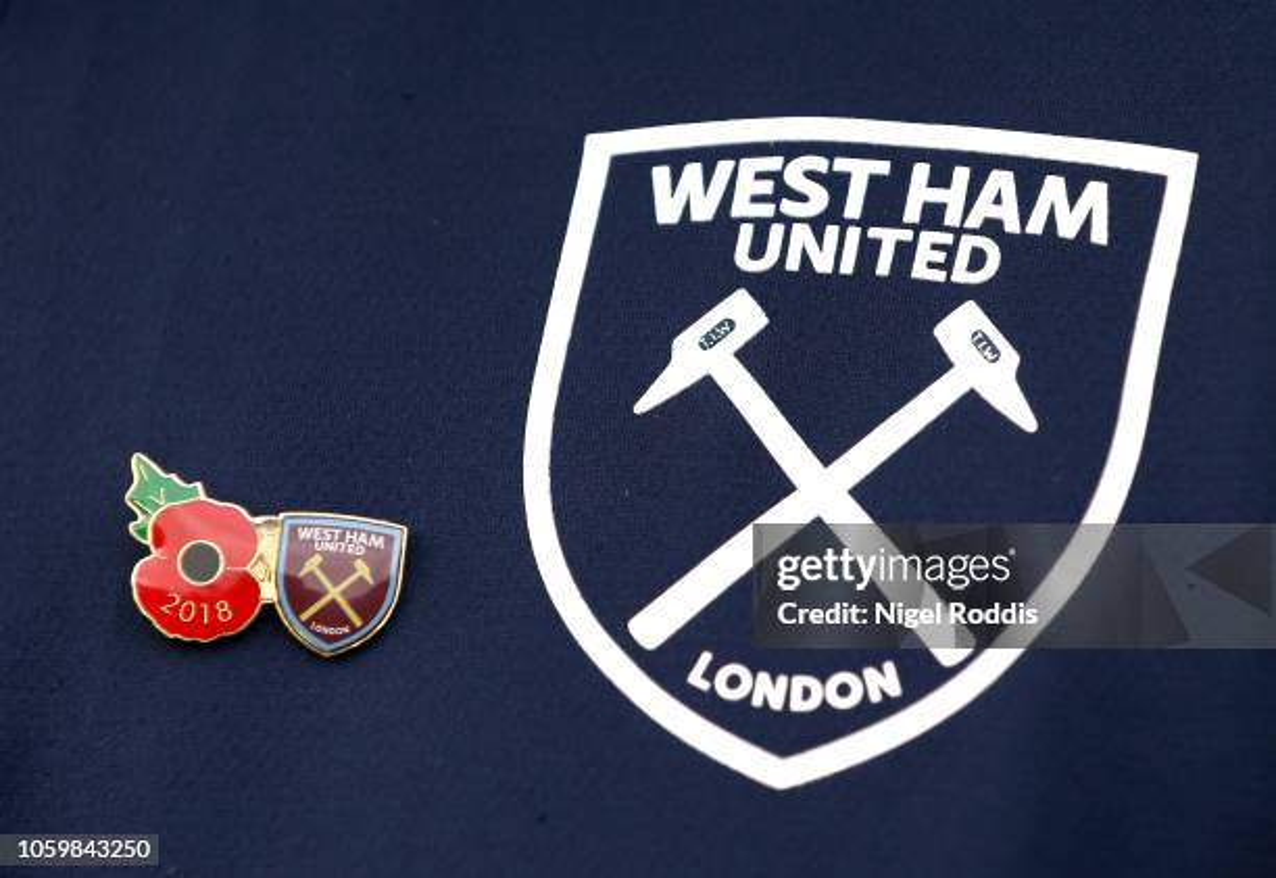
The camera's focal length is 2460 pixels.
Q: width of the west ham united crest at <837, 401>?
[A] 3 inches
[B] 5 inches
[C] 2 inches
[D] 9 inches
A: [A]
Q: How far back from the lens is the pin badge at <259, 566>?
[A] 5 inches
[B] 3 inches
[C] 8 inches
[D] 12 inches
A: [D]
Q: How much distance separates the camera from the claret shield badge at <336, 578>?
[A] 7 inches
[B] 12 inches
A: [B]
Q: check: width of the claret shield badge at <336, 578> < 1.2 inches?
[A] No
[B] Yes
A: [B]
